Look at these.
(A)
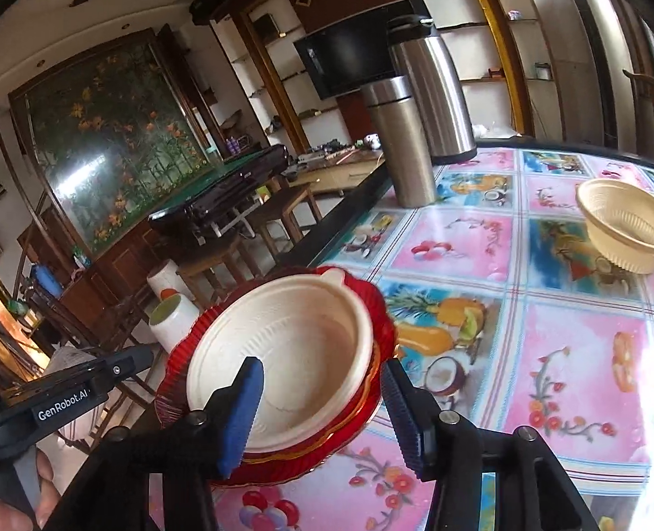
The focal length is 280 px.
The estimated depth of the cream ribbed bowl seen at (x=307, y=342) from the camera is 0.2 meters.
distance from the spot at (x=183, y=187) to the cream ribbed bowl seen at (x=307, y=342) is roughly 3.1 meters
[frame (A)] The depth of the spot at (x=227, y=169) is 1.7 meters.
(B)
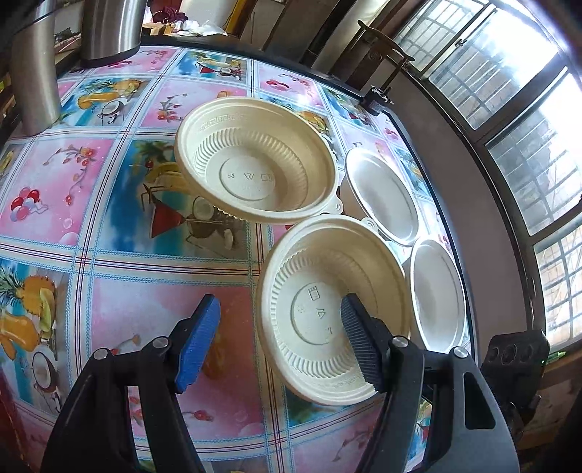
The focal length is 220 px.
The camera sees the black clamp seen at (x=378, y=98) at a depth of 0.4 meters.
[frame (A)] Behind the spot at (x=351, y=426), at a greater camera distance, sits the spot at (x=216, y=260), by 1.2 meters.
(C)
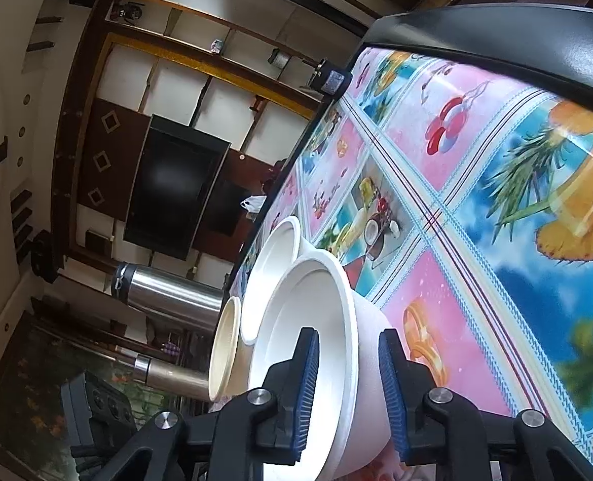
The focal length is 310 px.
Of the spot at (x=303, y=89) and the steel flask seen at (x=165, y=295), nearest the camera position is the steel flask seen at (x=165, y=295).
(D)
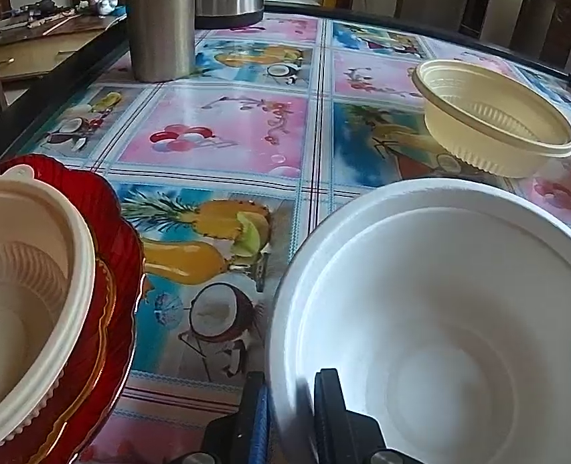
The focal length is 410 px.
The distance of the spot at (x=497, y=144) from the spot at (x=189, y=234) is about 0.2 meters.
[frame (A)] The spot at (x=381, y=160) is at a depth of 2.1 meters.
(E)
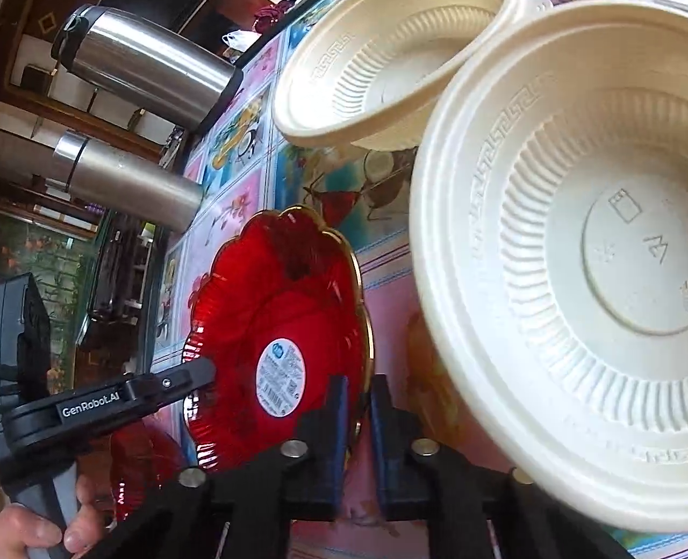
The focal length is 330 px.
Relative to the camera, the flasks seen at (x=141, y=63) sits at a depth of 0.3 meters.
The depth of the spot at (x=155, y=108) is 0.4 meters.
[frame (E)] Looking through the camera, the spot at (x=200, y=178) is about 0.4 meters away.
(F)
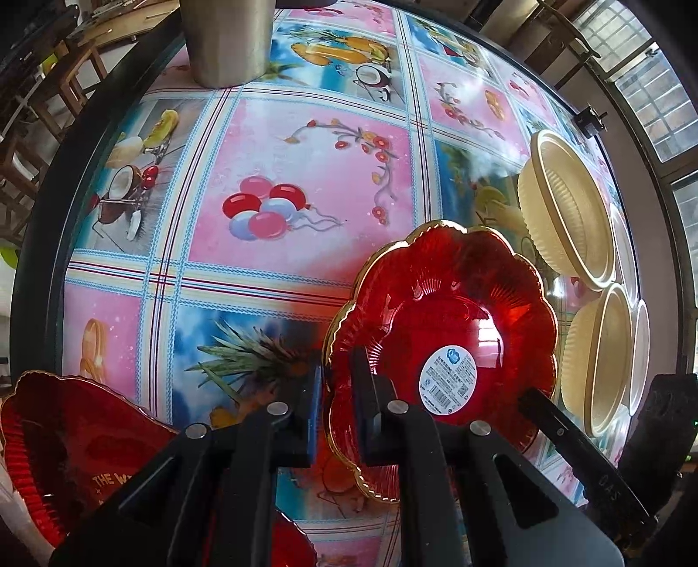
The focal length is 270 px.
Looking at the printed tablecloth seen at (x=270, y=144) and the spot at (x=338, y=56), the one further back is the spot at (x=338, y=56).
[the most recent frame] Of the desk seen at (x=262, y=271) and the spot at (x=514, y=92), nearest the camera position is the desk seen at (x=262, y=271).
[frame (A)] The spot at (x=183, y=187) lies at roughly 2.7 meters from the camera.
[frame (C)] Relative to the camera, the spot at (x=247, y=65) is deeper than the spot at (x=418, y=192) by 1.8 meters.
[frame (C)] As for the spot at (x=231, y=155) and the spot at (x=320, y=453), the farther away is the spot at (x=231, y=155).
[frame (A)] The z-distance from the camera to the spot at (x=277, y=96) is 2.5 meters.
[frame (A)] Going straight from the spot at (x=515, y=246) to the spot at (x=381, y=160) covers 2.0 meters.
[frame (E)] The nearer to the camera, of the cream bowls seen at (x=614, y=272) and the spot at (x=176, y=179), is the cream bowls seen at (x=614, y=272).
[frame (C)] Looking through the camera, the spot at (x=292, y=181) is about 0.6 meters away.
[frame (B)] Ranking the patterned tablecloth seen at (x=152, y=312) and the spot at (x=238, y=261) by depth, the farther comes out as the spot at (x=238, y=261).
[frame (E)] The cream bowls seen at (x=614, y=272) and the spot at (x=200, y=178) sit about 0.4 meters from each other.
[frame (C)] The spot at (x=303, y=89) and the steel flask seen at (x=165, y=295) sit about 1.9 meters from each other.
